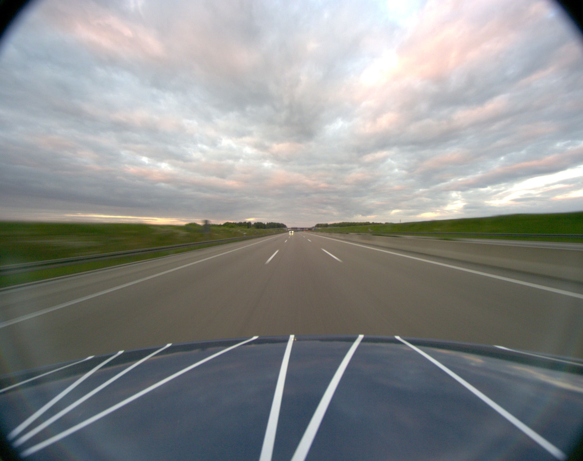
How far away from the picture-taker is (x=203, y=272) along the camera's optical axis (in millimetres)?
8543

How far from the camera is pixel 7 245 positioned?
9.70 meters

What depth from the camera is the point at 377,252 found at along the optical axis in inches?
545

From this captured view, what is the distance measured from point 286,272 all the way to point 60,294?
6.98 m

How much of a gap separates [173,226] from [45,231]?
12677mm

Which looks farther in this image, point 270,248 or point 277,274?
point 270,248

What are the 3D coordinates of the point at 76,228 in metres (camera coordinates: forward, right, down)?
(13.50, -14.24, -0.27)

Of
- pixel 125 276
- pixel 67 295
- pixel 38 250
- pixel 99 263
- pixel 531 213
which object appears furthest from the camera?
pixel 531 213

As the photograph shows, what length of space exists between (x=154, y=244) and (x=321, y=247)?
14792mm

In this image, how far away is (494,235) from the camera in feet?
84.3

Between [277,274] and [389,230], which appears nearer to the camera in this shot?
[277,274]

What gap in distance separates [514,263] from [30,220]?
2370cm

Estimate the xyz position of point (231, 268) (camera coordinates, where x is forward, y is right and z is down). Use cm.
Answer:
(925, -278, 163)

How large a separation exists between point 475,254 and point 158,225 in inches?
1001

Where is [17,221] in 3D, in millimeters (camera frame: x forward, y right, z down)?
(12194, -16368, -655)

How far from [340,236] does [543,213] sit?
2577 cm

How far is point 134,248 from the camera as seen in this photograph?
15.6 meters

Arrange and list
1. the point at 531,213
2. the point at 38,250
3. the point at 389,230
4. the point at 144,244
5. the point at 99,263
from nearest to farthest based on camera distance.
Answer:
the point at 99,263
the point at 38,250
the point at 144,244
the point at 531,213
the point at 389,230

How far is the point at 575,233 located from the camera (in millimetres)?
21143

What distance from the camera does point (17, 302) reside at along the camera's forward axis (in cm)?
543

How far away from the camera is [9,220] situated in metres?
11.0

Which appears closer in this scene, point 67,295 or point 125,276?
point 67,295

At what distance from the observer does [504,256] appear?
22.6 feet
